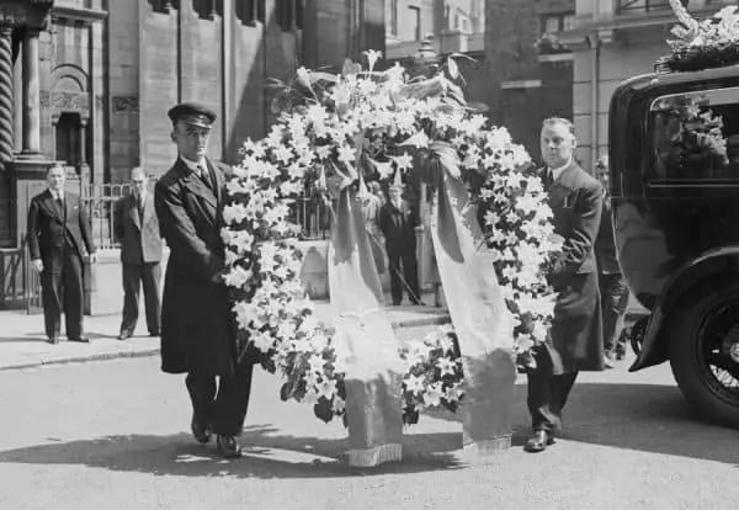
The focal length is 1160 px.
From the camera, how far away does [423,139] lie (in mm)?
6895

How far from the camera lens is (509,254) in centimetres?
709

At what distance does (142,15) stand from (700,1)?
13.8m

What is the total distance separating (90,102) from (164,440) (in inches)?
838

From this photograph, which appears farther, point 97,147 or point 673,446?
point 97,147

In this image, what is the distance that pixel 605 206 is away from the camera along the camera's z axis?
11.6 meters

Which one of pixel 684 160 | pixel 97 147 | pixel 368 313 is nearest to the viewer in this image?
pixel 368 313

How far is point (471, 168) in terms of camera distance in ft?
23.2

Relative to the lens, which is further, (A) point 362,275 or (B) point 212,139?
(B) point 212,139

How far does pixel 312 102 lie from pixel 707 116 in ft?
10.8

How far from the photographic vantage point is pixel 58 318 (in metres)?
13.1

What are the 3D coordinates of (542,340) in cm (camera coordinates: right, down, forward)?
(106, 53, 711)

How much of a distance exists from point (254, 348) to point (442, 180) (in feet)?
5.03

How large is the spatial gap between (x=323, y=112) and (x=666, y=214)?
10.6 feet

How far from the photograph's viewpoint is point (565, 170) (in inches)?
298

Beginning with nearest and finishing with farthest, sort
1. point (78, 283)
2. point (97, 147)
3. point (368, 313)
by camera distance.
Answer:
point (368, 313)
point (78, 283)
point (97, 147)

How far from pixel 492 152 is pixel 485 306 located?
3.09 ft

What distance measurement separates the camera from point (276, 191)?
6863 millimetres

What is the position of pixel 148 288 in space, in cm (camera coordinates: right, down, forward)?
(-266, 41, 1392)

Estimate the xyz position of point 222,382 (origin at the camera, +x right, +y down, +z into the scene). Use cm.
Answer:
(-91, 79, 717)

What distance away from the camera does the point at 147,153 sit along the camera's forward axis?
28.9m

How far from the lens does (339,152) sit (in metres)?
6.84

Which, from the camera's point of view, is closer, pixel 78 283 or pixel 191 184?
pixel 191 184
